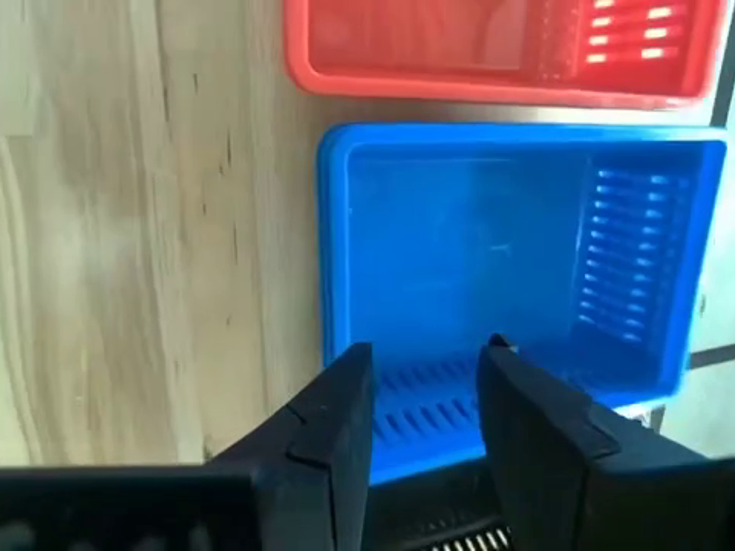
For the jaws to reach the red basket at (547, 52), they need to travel 7.3 centimeters right, 7.4 centimeters up and 17.8 centimeters forward.
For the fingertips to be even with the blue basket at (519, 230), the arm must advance 19.0 centimeters.
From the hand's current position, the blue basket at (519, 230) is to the right.
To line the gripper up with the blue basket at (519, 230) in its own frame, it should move 7.1 centimeters right and 2.2 centimeters down.
